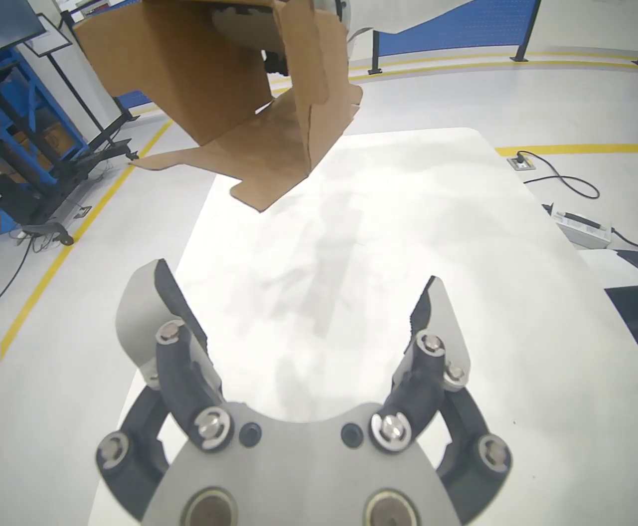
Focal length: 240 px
Query: Q: distance between the spot at x=115, y=160 and the carton at x=239, y=94?
Result: about 111.6 inches
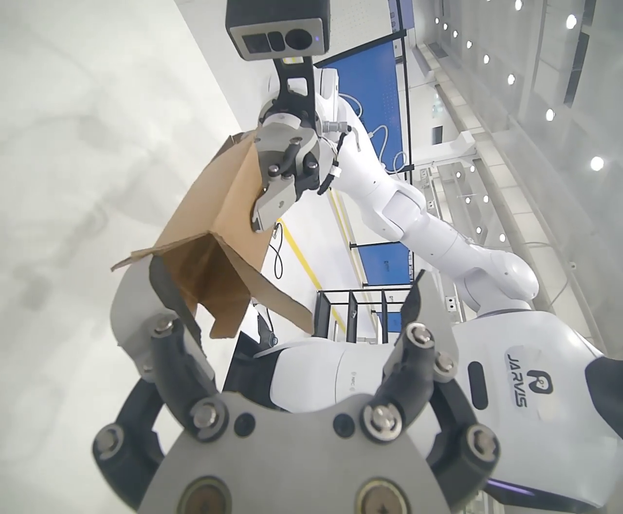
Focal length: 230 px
Query: Q: distance between the spot at x=498, y=36 and the spot at x=335, y=423?
Result: about 266.2 inches
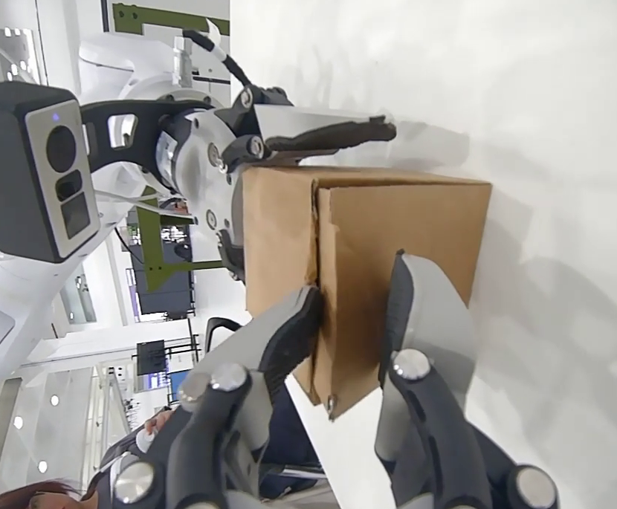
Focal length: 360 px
Query: Q: distance between the spot at x=87, y=319 and the carton at x=404, y=215?
Result: about 275.1 inches
